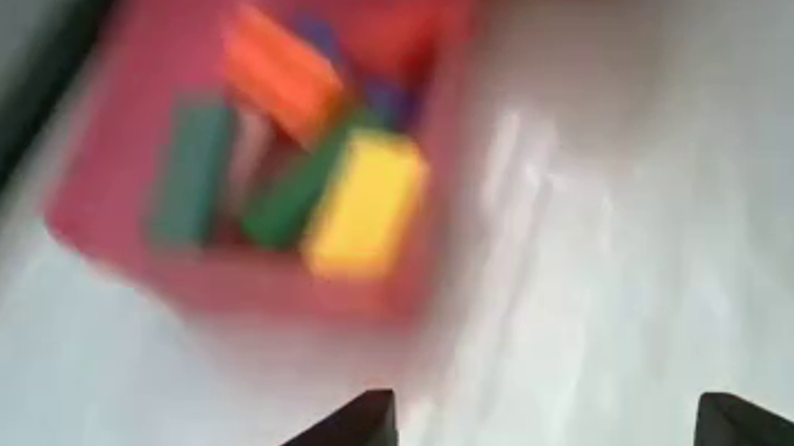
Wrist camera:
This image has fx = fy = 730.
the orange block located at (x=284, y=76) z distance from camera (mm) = 296
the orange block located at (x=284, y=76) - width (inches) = 1.3
